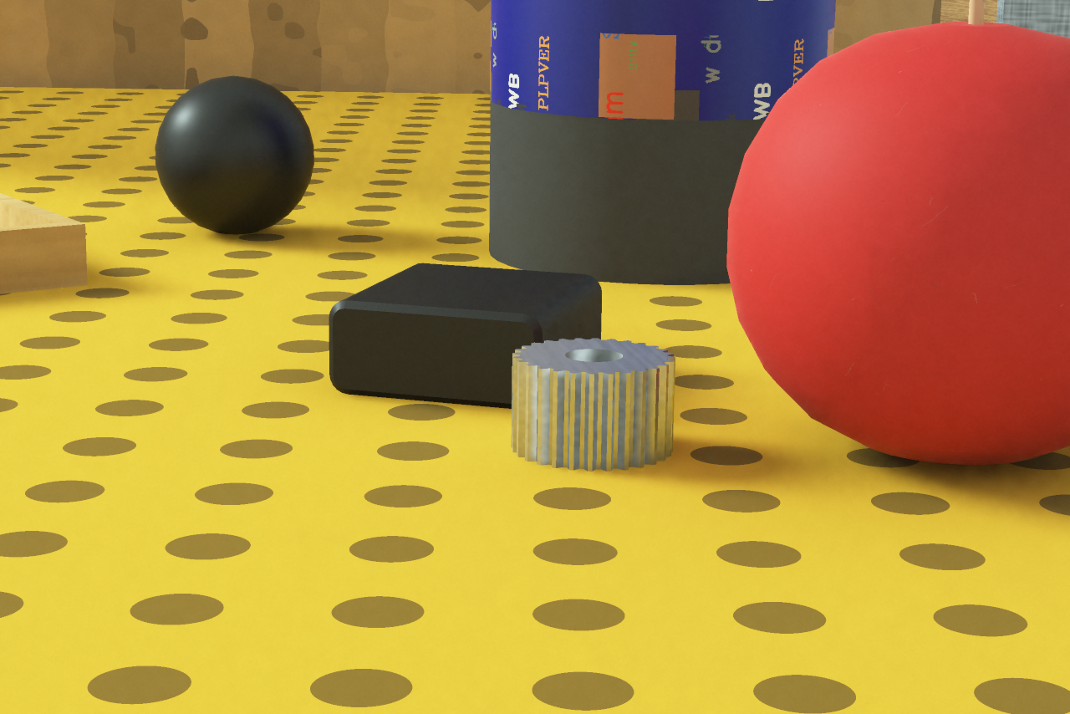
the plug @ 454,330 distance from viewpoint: 385 mm.
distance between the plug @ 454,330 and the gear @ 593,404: 50 mm.
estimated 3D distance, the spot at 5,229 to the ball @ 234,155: 79 mm.
